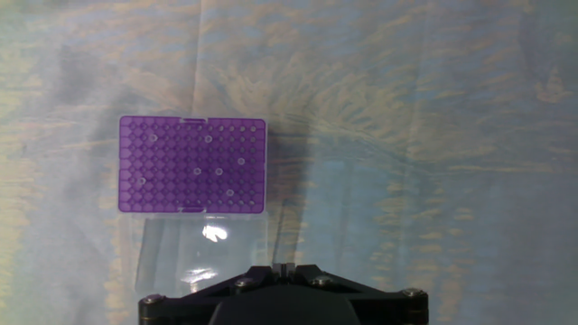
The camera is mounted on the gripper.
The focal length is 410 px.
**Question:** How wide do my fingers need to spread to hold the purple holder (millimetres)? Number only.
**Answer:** 78

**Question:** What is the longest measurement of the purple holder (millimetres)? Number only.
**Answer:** 119

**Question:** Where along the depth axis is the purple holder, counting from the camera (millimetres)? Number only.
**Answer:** 338

